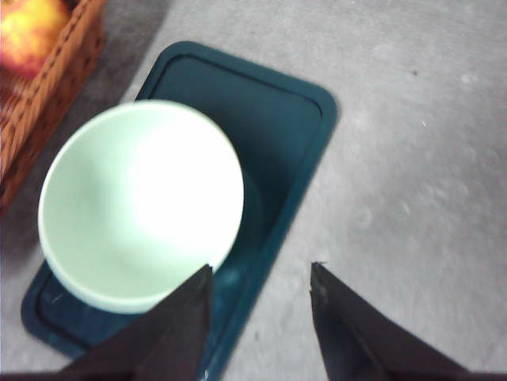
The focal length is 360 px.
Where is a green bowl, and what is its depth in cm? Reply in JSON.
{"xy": [141, 204], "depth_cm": 28.0}
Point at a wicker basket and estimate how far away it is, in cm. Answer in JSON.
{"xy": [34, 105], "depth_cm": 24.6}
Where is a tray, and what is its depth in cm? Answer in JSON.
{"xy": [277, 118], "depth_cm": 29.2}
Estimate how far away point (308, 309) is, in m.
0.26
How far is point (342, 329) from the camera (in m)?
0.09
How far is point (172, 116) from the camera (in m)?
0.24
